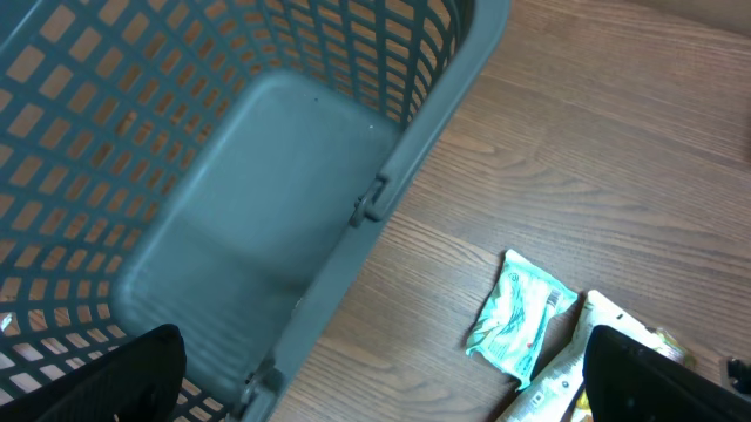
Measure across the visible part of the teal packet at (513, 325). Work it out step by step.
True size ≈ 11.6 cm
Opposite edges: (492, 364), (544, 270)
Size in pixels = √((544 - 492)² + (364 - 270)²) = 107 px
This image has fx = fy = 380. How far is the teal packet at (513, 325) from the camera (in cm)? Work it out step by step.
Depth = focal length · true size / size in pixels = 380 · 11.6 / 107 = 41.2 cm
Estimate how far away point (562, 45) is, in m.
0.488
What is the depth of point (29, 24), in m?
0.255
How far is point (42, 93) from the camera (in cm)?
28.2
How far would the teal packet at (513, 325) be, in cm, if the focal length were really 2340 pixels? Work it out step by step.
Depth = focal length · true size / size in pixels = 2340 · 11.6 / 107 = 253.7 cm
